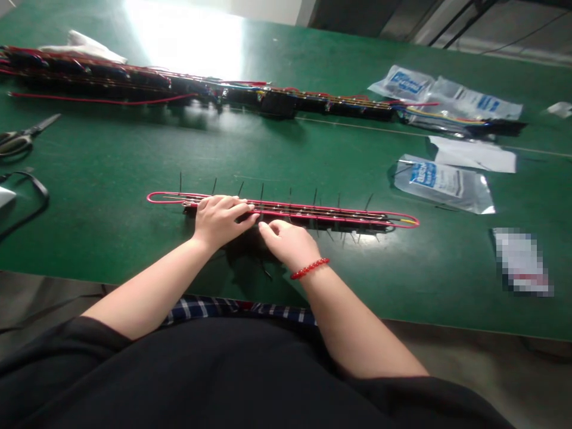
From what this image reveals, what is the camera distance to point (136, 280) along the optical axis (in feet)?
0.78

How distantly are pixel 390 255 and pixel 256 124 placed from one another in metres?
0.52

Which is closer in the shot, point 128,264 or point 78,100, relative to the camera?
point 128,264

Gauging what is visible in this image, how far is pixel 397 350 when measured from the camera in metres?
0.26

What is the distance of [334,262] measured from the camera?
1.316 feet

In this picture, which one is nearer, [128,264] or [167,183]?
[128,264]

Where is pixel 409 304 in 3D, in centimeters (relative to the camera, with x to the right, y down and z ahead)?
(21.7, 22.0, 40.6)

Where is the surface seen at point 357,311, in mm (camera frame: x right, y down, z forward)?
(85, 160, 262)

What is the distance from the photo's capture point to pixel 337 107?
1.868ft

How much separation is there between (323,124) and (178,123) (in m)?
0.39

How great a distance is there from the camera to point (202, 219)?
31.0 centimetres

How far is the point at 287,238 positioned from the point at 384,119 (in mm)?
594

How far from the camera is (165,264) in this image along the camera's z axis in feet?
0.85

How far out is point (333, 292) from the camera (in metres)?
0.26

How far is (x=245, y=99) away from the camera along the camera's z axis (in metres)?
0.53

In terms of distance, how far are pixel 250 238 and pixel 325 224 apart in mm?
163

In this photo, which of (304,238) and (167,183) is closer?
(304,238)

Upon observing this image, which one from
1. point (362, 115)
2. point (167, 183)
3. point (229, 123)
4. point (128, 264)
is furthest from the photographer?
point (362, 115)

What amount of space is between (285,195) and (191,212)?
208 mm

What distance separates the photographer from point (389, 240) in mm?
454

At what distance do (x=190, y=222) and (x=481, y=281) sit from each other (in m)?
0.60

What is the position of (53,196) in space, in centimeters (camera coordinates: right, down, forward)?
(-48.3, -4.9, 30.5)

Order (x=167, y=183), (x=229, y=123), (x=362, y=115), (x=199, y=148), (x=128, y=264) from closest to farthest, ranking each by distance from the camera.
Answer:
(x=128, y=264) < (x=167, y=183) < (x=199, y=148) < (x=229, y=123) < (x=362, y=115)
